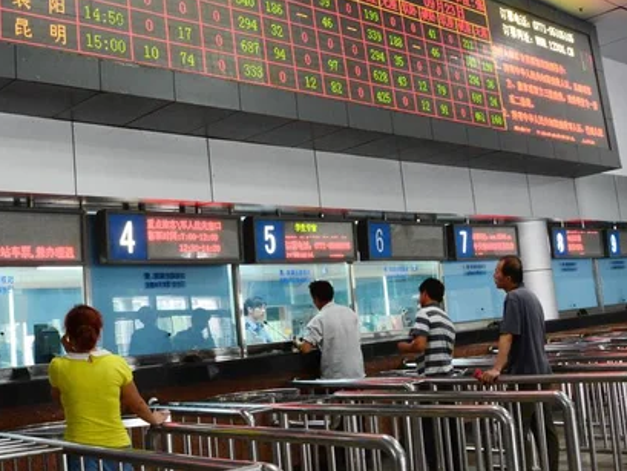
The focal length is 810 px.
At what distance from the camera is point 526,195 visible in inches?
357

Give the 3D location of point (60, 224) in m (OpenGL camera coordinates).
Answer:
(-1.70, 0.07, -5.37)

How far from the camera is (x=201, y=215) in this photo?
6.25m

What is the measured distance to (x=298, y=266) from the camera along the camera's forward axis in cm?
760

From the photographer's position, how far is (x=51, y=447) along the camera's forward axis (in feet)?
9.27

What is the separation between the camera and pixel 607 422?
6.70 metres

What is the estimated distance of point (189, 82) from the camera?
505cm

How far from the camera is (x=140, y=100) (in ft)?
16.1

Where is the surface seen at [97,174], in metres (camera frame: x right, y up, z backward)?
(-1.45, 0.41, -5.36)

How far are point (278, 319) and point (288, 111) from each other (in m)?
2.35

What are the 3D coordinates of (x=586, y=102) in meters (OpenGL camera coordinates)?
(2.87, 1.41, -8.68)

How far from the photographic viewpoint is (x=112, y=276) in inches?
243

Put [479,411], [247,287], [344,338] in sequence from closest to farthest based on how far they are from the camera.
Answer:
[479,411] < [344,338] < [247,287]

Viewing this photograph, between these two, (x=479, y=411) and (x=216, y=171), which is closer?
(x=479, y=411)

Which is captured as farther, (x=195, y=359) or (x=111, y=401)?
(x=195, y=359)

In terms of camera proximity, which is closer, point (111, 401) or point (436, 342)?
point (111, 401)

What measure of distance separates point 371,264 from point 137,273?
110 inches

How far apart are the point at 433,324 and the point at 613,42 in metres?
5.98

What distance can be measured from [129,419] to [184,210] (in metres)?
2.15

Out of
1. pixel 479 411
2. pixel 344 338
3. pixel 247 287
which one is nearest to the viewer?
pixel 479 411

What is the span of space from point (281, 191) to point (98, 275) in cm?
158

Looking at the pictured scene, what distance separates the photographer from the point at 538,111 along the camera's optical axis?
794 centimetres

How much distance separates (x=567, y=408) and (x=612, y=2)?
6412 mm
